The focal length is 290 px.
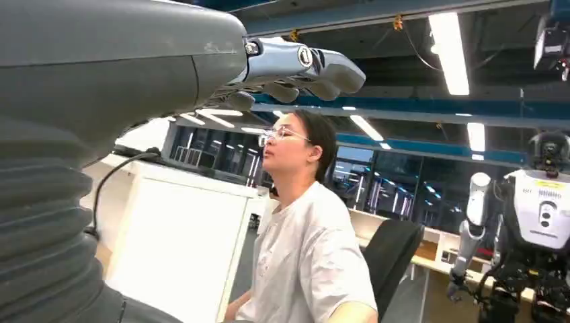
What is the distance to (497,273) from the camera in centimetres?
154.1

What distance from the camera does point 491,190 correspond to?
5.363ft

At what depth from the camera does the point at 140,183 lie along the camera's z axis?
362 millimetres

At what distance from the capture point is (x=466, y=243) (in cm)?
159.2
